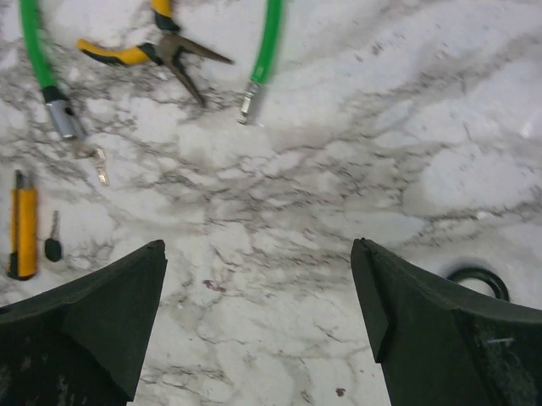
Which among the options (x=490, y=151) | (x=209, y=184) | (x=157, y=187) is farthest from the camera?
(x=157, y=187)

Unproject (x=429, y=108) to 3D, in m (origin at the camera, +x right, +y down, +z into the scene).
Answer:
(0.106, -0.065, 0.223)

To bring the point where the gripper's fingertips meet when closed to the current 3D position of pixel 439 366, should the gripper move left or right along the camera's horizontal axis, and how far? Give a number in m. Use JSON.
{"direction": "right", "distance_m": 0.044}

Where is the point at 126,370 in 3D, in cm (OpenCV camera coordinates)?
(-4.9, 5.5, 10.9)

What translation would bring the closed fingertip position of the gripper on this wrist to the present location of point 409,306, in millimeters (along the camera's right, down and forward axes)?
(44, 9, -57)

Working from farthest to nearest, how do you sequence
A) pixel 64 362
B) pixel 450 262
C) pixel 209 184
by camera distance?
1. pixel 209 184
2. pixel 450 262
3. pixel 64 362

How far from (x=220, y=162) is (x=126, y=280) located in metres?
0.190

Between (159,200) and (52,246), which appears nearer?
(159,200)

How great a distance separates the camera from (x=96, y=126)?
1.104ft

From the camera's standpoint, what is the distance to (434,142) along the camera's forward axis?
0.225 meters

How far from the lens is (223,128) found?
28.3cm

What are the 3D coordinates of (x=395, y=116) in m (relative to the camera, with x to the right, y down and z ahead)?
(0.086, -0.062, 0.231)

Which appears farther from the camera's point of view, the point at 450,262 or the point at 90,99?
the point at 90,99

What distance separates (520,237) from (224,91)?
0.242m

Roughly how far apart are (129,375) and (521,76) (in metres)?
0.259

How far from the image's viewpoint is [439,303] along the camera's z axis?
7.8cm

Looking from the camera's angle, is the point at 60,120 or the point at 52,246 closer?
the point at 60,120

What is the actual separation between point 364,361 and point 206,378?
0.168 m

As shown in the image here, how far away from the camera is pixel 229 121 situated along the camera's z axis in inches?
11.04

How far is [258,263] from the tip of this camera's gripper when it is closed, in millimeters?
148

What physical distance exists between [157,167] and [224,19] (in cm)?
14.4

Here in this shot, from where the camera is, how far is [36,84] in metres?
0.359

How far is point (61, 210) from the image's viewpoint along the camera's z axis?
1.243 ft

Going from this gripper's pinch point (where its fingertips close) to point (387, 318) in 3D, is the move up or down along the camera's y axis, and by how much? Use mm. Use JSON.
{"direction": "down", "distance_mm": 18}

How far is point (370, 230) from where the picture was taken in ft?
0.827

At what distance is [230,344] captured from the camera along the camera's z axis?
32.1 centimetres

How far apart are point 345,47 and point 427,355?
0.215 metres
